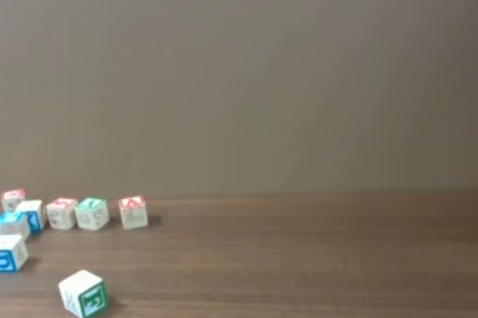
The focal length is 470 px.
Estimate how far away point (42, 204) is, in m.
0.607
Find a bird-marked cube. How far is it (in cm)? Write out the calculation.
Position in the image: (7, 254)
Endpoints: (7, 235), (7, 271)
Size in the image = 271 - 235 = 36 px
Physical size ≈ 3.9 cm
Depth = focal length * physical size / size in the image = 470 * 3.9 / 36 = 50.9 cm
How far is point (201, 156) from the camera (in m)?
0.627
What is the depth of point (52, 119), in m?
0.631
